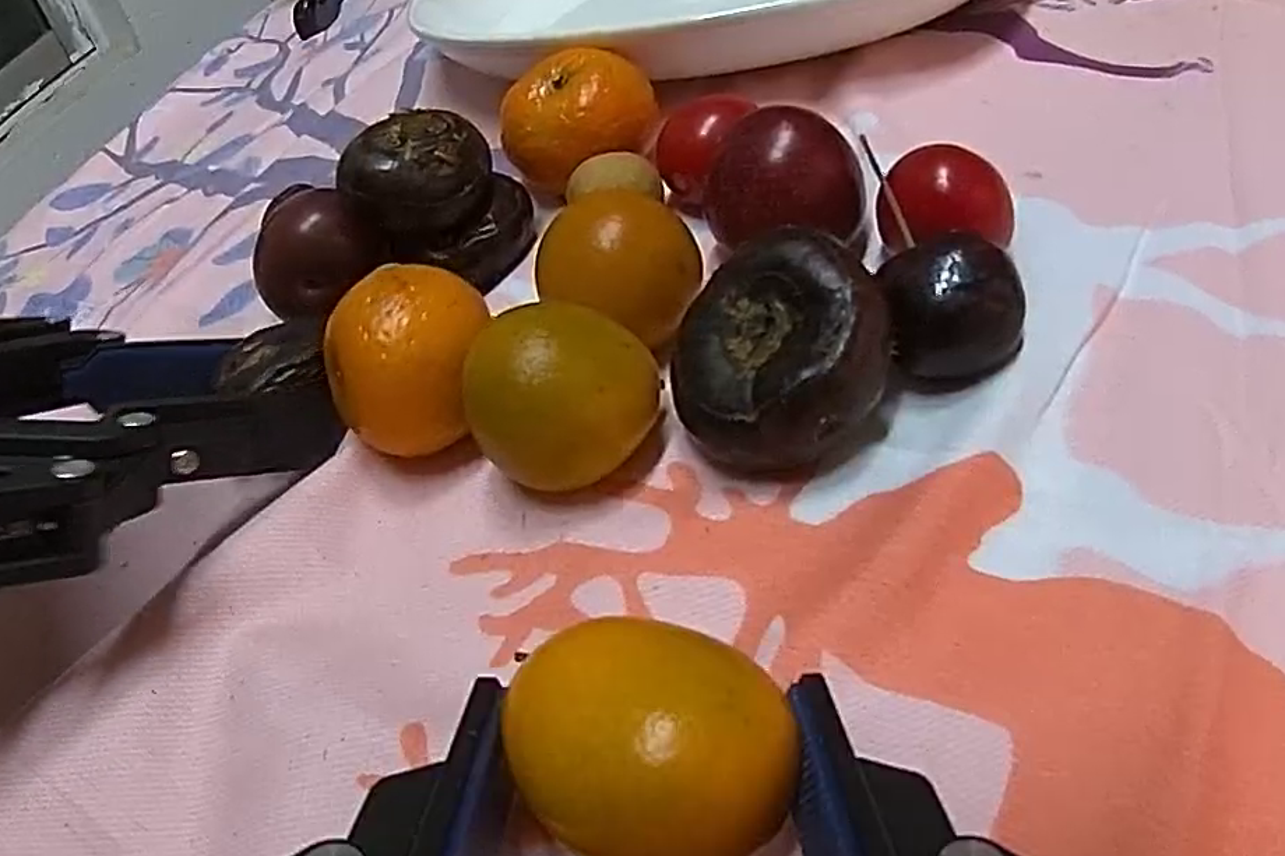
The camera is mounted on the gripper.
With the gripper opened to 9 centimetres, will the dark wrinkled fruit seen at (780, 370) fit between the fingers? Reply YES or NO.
YES
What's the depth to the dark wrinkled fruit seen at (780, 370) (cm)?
14.5
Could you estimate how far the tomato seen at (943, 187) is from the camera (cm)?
16.2
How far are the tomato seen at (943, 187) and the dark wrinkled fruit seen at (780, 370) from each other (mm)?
59
